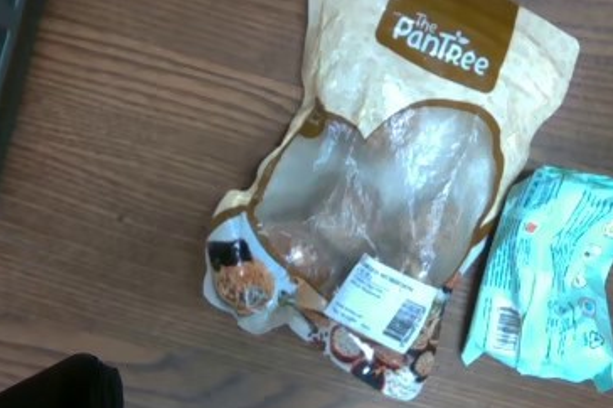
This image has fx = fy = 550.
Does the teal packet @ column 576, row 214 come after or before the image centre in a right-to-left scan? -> before
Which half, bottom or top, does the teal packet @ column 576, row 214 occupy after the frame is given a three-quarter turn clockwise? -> top
